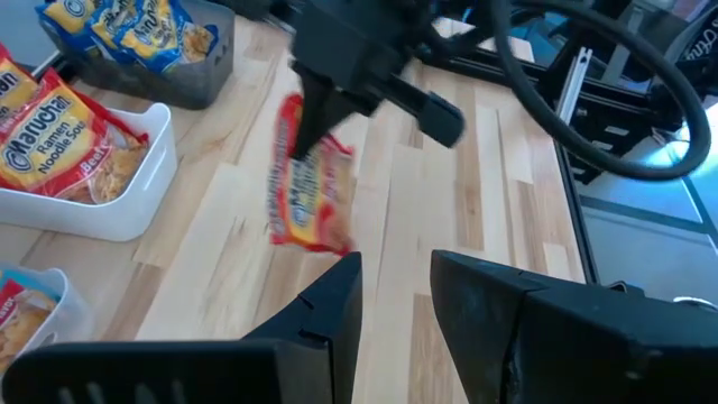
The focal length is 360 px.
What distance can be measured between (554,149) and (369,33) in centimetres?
54.3

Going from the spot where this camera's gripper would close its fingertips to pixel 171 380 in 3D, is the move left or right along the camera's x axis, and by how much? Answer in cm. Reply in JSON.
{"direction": "left", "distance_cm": 2.9}

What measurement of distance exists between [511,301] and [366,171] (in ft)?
1.456

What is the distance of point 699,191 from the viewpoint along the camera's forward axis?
6.098 feet

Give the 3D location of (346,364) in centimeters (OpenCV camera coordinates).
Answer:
(-0.3, 3.1, 7.1)

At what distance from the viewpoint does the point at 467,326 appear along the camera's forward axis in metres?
0.079

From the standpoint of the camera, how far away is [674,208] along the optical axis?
177.2 cm

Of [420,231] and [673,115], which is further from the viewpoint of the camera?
[673,115]

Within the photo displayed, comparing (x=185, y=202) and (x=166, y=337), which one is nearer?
(x=166, y=337)

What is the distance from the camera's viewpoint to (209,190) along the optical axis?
434 millimetres

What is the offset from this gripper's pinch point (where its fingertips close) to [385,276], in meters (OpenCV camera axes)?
(0.016, 0.063, 0.309)

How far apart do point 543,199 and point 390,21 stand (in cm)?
44.7

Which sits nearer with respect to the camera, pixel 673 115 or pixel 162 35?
pixel 162 35

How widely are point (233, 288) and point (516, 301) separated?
0.355 meters

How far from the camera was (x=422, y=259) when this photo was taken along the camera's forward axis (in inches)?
17.37

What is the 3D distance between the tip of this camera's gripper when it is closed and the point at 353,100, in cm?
16.9

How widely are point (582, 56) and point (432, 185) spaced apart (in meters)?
0.353

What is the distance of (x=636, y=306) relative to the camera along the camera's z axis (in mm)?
52

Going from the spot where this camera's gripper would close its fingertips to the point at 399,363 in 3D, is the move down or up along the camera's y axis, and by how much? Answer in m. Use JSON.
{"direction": "down", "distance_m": 0.140}

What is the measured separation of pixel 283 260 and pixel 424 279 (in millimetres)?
164

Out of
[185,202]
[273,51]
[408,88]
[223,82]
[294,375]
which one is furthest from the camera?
[273,51]

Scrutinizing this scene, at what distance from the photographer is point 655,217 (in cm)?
170.9

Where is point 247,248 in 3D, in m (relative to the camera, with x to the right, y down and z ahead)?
(-0.128, 0.048, 0.402)

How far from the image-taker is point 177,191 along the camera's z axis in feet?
1.390

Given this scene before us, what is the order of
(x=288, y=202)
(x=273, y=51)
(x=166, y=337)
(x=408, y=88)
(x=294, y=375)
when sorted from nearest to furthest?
1. (x=294, y=375)
2. (x=408, y=88)
3. (x=288, y=202)
4. (x=166, y=337)
5. (x=273, y=51)

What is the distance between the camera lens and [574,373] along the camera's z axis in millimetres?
46

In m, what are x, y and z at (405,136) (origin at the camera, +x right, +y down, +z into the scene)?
(0.066, -0.106, 0.558)
